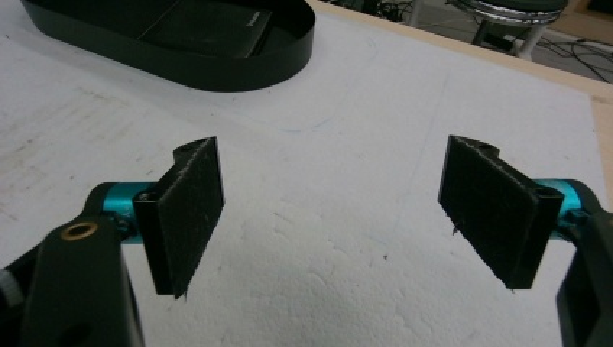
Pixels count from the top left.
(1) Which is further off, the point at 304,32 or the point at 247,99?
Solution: the point at 304,32
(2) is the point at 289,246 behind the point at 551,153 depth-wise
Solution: no
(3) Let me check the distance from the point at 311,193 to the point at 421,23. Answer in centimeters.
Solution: roughly 201.4 centimetres
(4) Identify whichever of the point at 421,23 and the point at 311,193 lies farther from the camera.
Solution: the point at 421,23
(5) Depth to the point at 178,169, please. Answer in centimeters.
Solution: roughly 8.6 centimetres
